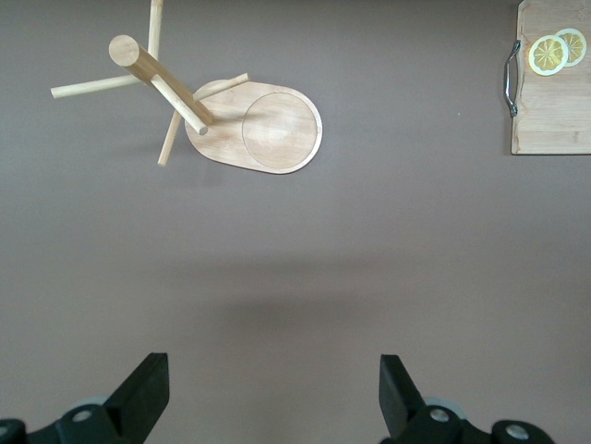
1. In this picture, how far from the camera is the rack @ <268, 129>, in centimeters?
Estimated at 56.8 cm.
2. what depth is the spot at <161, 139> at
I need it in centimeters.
Maybe 57.3 cm.
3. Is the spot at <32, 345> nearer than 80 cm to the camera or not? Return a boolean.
True
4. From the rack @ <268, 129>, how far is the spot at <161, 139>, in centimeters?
Roughly 17.3 cm in a straight line.
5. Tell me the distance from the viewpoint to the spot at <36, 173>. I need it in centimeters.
It's about 57.3 cm away.
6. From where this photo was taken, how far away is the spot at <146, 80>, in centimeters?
About 32.7 cm.
